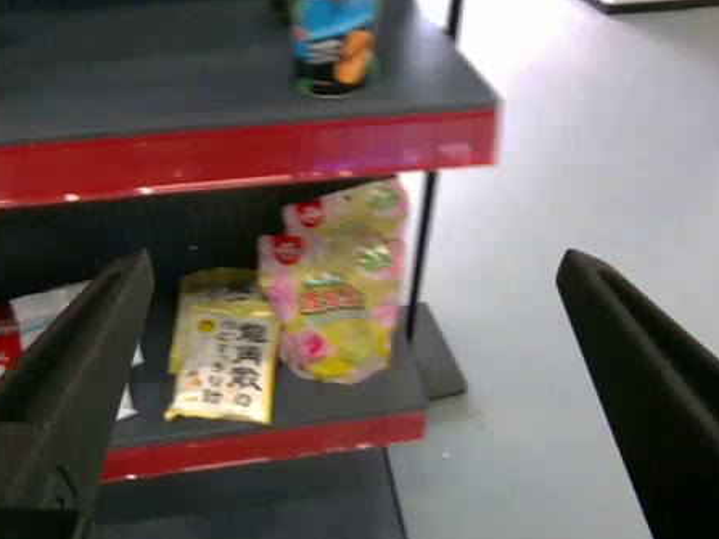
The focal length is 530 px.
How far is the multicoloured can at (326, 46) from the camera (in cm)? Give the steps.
Physical size ≈ 5.8 cm
Opposite edges: (291, 46), (373, 46)
Size in pixels = 373 - 291 = 82 px
Depth = focal length · physical size / size in pixels = 530 · 5.8 / 82 = 37.5 cm
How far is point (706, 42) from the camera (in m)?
2.833
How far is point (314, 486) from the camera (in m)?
1.044
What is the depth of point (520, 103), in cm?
232.8
